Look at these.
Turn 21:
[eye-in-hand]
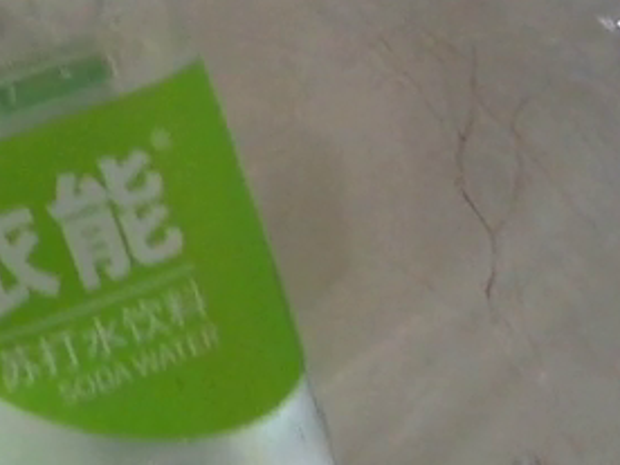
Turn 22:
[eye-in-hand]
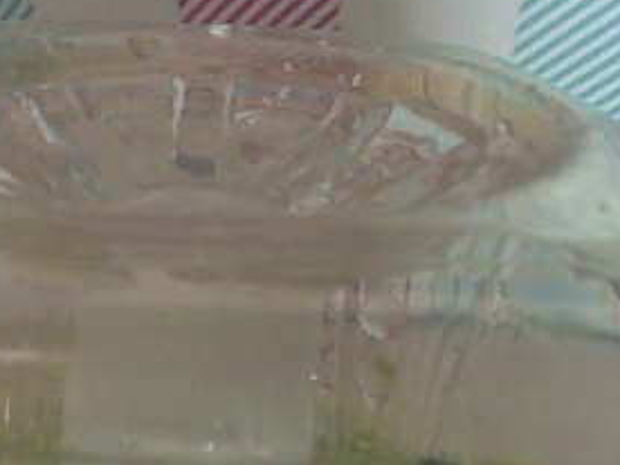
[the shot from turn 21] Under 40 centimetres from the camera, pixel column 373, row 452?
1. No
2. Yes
2
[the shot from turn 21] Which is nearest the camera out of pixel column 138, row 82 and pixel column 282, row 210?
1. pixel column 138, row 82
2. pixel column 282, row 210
1
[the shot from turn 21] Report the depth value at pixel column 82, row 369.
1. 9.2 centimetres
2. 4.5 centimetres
1
